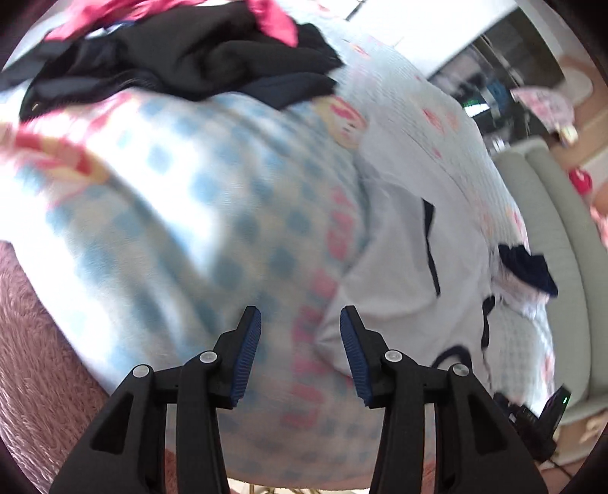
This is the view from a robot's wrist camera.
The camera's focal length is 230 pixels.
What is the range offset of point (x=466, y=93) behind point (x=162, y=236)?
Estimated 46.2 in.
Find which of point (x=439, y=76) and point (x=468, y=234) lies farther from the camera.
My answer is point (x=439, y=76).
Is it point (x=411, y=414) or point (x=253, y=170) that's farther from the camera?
Point (x=253, y=170) is further.
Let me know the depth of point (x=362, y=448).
4.9 in.
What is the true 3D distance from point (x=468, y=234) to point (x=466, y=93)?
Roughly 77.0 in.
